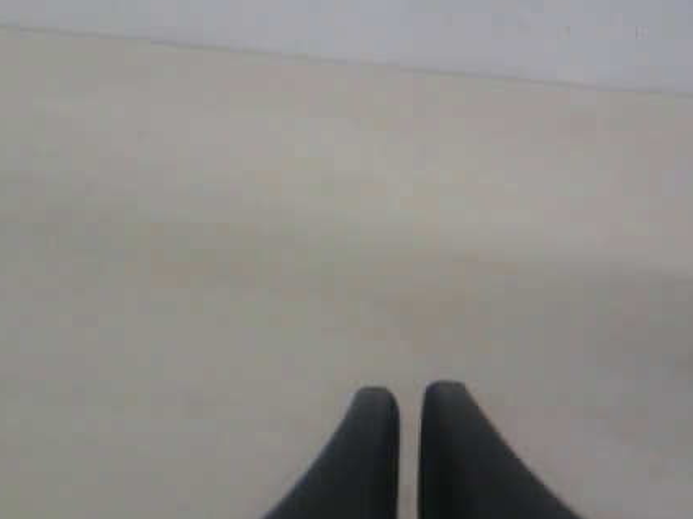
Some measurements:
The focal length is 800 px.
Question: Give me the range from the camera to the spot at [439, 189]. (Unit: m) Roughly is fine. Digits only.
Answer: 0.51

Question: Camera distance of the spot at [625, 120], in m? Roughly is fine. Digits only.
Answer: 0.61

Question: Find the depth of the spot at [597, 480]. (Unit: m) Roughly is fine. Digits only.
Answer: 0.33

Question: How far do you reckon the spot at [267, 189] is from the spot at [597, 480], in m? Roughly is fine. Digits only.
Answer: 0.27

